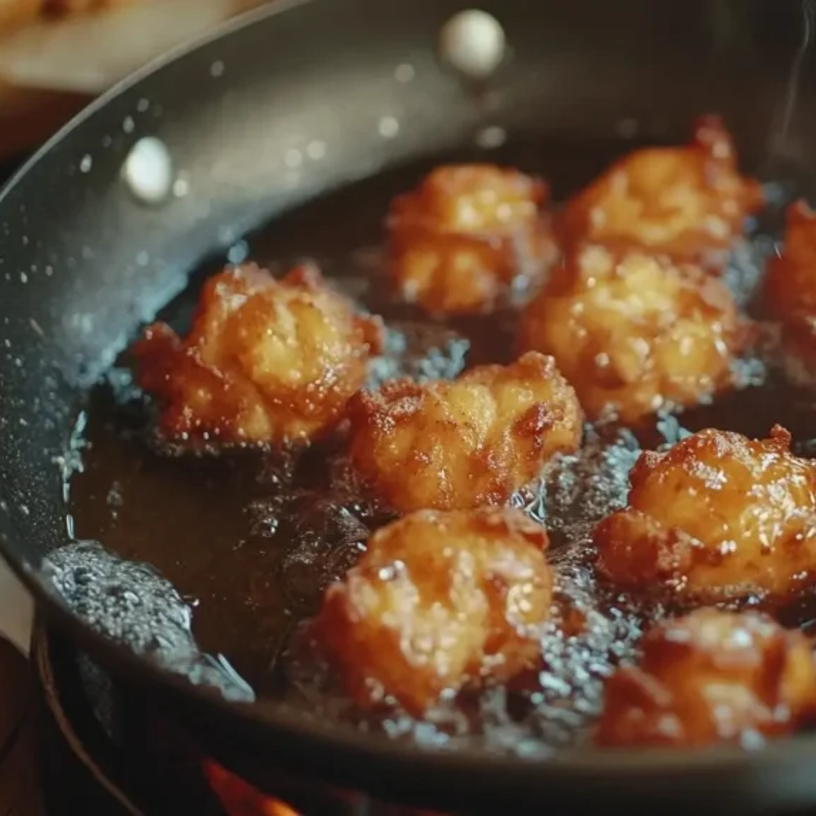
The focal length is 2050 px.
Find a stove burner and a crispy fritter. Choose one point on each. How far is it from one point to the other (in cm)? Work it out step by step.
Stove burner: at (172, 766), depth ≈ 39.6 cm
Crispy fritter: at (258, 361), depth ≈ 45.1 cm
Gap in the image plane ≈ 8.0 cm
Depth gap = 45.1 - 39.6 = 5.5 cm
Total distance = √(gap in the image plane² + depth gap²) = √(8.0² + 5.5²) = 9.7 cm
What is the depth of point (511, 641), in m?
0.397
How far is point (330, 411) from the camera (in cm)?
45.6
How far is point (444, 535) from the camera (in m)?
0.399
